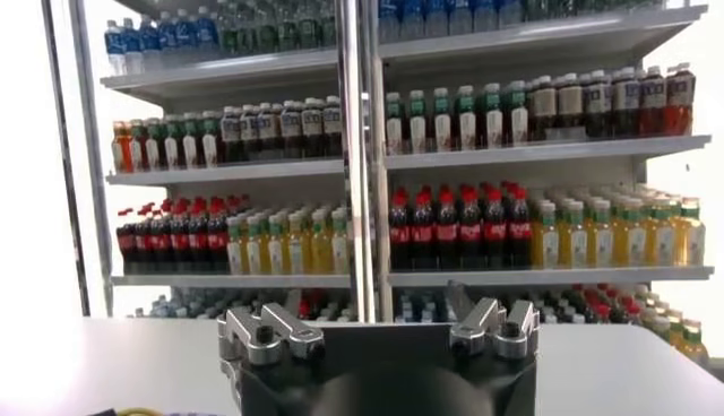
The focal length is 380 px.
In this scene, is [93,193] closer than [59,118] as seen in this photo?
No

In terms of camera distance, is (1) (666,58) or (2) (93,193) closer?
(1) (666,58)

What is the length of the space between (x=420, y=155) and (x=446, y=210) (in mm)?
182

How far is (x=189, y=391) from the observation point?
1.504 ft

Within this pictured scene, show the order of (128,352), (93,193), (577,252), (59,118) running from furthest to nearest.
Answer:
(93,193) > (59,118) > (577,252) > (128,352)

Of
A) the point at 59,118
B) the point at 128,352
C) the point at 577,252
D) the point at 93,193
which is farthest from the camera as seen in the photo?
the point at 93,193

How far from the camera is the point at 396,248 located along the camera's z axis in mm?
1141

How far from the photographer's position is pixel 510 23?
111.6 centimetres

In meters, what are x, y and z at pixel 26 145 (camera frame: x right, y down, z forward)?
(-1.902, -0.377, 2.085)

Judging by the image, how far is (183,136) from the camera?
128.1 cm

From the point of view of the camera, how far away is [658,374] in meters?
0.433

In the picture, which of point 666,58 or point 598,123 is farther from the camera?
point 666,58

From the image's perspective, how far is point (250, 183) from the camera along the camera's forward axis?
5.013 ft

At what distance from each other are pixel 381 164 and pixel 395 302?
488 mm

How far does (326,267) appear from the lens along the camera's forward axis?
120.0cm

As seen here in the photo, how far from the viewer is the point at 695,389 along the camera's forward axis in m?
0.404

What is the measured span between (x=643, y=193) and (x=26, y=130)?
292.5 centimetres

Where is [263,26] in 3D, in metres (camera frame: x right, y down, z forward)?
(-0.335, -0.604, 1.211)

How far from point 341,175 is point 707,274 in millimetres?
1159

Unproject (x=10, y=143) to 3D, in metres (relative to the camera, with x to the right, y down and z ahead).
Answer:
(-1.999, -0.392, 2.096)

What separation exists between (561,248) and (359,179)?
612 mm

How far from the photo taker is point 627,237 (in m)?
1.019

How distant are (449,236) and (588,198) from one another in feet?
1.368
